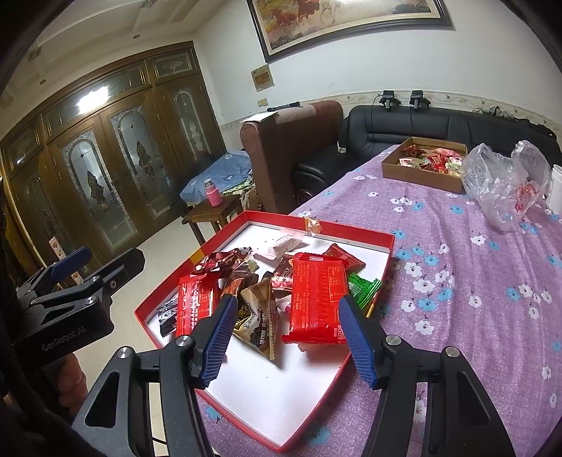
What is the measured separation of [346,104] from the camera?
161.5 centimetres

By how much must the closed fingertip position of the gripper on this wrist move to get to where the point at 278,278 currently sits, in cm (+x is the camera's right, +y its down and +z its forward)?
(-0.9, 0.5, 11.4)

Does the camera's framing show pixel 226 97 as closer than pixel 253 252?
No

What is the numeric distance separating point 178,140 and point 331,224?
3.121 m

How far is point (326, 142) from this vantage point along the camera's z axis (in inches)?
63.40

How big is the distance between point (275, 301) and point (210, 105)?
11.491 ft

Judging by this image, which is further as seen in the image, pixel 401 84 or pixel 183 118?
pixel 183 118

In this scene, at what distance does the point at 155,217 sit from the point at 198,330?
314.7cm

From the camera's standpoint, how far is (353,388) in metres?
0.149

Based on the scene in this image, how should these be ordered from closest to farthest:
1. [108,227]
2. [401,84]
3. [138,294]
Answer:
1. [401,84]
2. [138,294]
3. [108,227]

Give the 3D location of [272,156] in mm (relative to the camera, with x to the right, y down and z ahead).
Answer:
(-88, -546, 1312)

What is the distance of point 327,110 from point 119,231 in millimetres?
2843

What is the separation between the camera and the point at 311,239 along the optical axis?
0.323m

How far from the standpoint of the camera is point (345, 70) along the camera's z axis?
1.393 metres

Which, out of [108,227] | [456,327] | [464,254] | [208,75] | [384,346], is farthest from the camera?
[208,75]

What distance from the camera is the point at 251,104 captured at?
2.350m

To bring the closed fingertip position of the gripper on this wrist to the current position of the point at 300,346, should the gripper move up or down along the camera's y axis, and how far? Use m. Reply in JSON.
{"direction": "down", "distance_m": 0.050}

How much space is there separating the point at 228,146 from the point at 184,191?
1.240 meters

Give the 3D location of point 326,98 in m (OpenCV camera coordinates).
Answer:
(0.388, -1.367, 1.708)

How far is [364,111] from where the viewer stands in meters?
1.380

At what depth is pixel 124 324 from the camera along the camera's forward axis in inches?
53.79

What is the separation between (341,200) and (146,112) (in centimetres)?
308.0

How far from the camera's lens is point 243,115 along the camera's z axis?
2567 mm

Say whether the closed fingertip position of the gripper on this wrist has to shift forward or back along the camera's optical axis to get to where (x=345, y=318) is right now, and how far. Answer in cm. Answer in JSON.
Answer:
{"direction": "back", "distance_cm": 2.7}

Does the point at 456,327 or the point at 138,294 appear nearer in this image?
the point at 456,327

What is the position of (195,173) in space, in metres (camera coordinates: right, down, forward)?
(-1.357, -1.029, 2.928)

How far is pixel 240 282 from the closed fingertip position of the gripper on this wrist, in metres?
0.088
